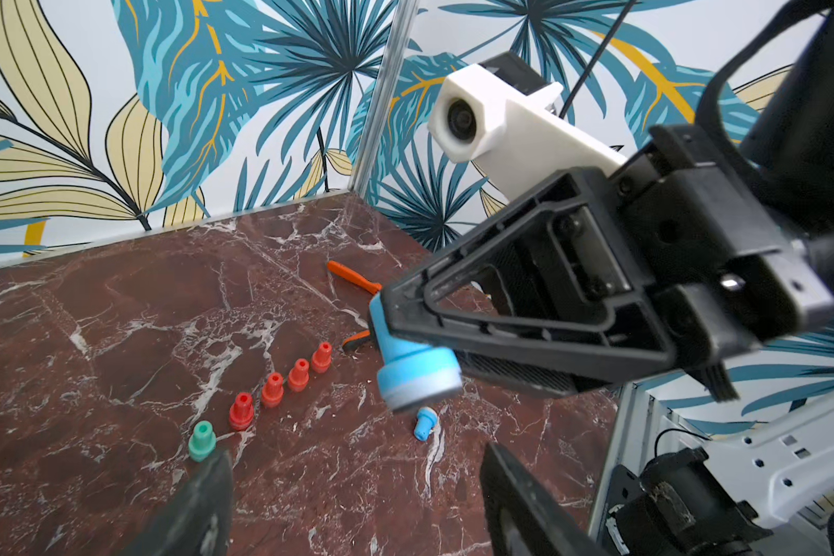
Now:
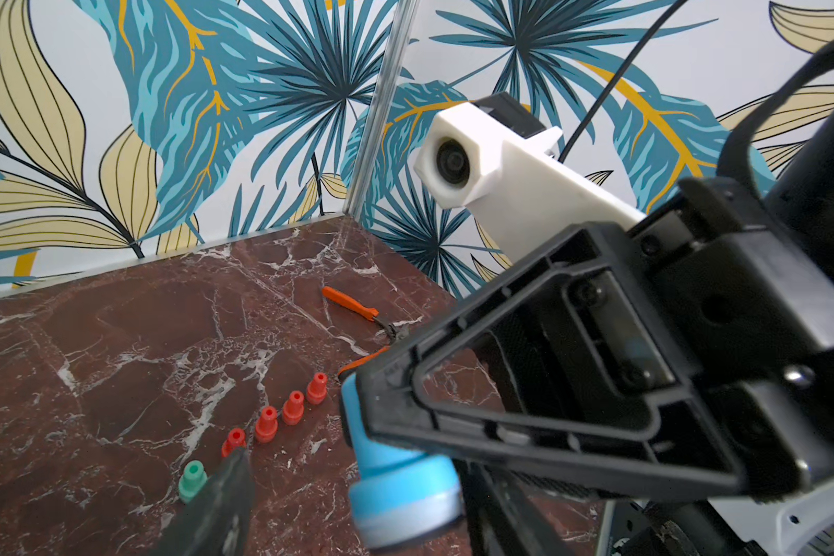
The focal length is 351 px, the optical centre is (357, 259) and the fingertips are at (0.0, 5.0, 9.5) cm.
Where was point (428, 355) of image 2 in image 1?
[436, 276]
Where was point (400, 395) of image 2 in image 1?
[414, 304]
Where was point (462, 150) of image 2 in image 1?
[469, 109]
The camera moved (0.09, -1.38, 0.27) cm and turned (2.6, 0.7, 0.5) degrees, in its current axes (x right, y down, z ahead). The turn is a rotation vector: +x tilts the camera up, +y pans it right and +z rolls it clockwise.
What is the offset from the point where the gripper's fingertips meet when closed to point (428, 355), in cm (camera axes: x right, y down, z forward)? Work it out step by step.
Match in image 1: (436, 276)
Lens distortion: small, but non-square pixels can throw off triangulation
Depth by eye ≈ 8.8 cm
Right of the camera = (x - centre x) · depth / focal length = (428 - 357) · 8.8 / 351 = 1.8 cm
Down from the camera = (y - centre y) · depth / focal length = (355 - 259) · 8.8 / 351 = 2.4 cm
From the fingertips = (right, down, depth) - fingertips = (1.8, 2.4, 8.8) - (0.0, 5.0, 9.5) = (1.8, -2.6, -0.7) cm
Would the fingertips close on that exact spot? no
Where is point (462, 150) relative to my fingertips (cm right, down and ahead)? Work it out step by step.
Match in image 1: (469, 109)
Lens distortion: small, but non-square pixels can throw off triangulation
Depth by eye ≈ 14.5 cm
Right of the camera ≈ 4.3 cm
Down from the camera ≈ -4.2 cm
From the fingertips = (right, down, depth) - fingertips = (4.3, -4.2, 14.5) - (0.0, 5.0, 9.5) = (4.3, -9.2, 5.0) cm
Would the fingertips close on that exact spot? no
